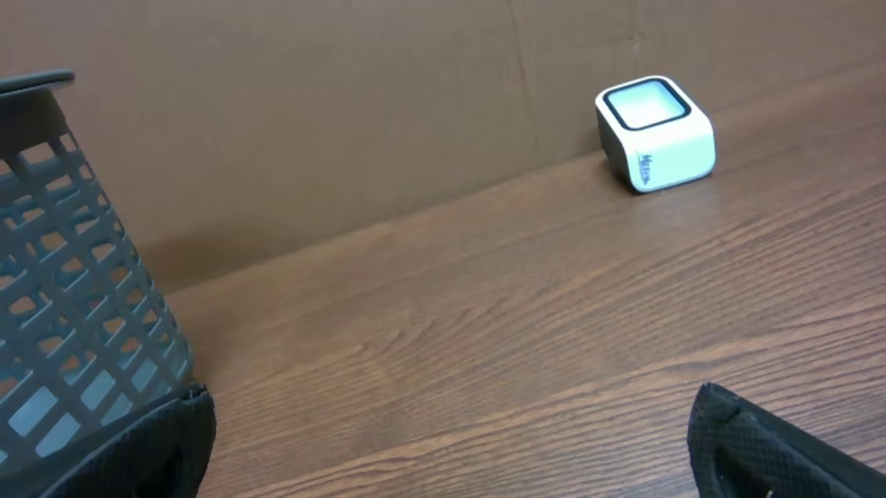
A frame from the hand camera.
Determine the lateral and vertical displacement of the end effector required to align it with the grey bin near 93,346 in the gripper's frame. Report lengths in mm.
235 to the left and 116 down
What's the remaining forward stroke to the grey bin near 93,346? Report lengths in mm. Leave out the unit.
166
